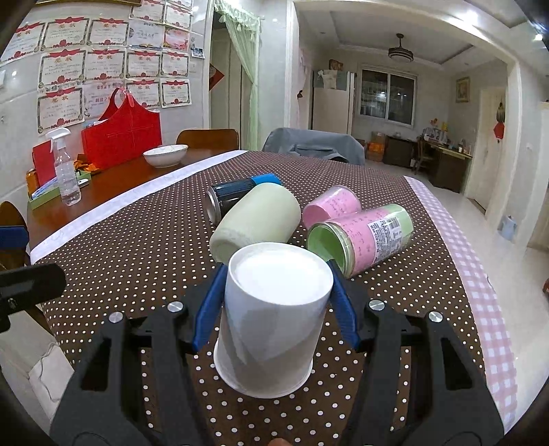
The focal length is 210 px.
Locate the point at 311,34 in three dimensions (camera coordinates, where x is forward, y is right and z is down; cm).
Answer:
(265.5, 62.0, -303.9)

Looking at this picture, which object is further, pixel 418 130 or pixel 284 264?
pixel 418 130

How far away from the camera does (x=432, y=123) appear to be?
3540 mm

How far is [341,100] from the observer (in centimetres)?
324.6

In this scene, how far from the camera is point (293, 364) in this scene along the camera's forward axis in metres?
0.094

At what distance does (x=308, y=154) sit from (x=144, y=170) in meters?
0.713

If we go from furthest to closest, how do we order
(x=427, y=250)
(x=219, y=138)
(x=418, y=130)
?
(x=418, y=130) > (x=219, y=138) > (x=427, y=250)

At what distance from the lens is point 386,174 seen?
2.024 feet

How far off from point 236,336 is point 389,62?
5.368 meters

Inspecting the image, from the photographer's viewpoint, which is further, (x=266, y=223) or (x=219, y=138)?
(x=219, y=138)

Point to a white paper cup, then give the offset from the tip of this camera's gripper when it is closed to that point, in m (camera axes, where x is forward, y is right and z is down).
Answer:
(271, 319), offset (-0.049, -0.003, 0.008)

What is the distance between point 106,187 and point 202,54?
1.395 metres

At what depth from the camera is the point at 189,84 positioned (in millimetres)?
1261

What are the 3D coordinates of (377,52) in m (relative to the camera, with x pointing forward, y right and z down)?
(3.246, 2.251, -3.495)

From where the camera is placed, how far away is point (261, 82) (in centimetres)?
212.7

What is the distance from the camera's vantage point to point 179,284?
20.1 centimetres

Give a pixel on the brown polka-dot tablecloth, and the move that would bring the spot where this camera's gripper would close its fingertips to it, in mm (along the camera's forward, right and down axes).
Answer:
(137, 247), offset (123, -197, 15)

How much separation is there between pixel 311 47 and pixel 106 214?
3825mm

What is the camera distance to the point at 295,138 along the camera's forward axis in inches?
39.32
